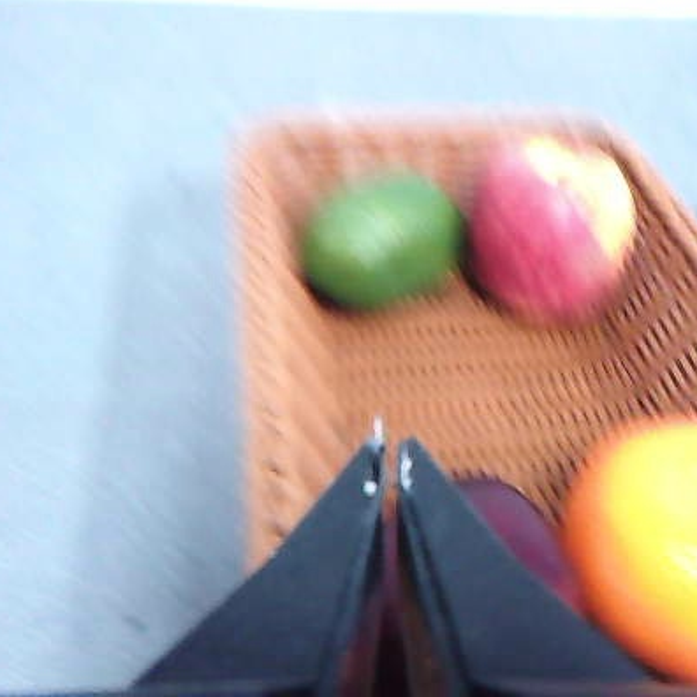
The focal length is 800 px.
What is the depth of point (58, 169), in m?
0.458
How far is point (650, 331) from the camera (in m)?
0.347
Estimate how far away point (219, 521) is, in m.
0.288
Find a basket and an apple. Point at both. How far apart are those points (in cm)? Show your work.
Basket: at (509, 398), depth ~ 33.5 cm
Apple: at (553, 217), depth ~ 32.8 cm
Difference across the image ~ 7.8 cm
Depth difference = 33.5 - 32.8 = 0.7 cm
Distance = sqrt(difference across the image**2 + depth difference**2) = sqrt(7.8**2 + 0.7**2) = 7.8 cm
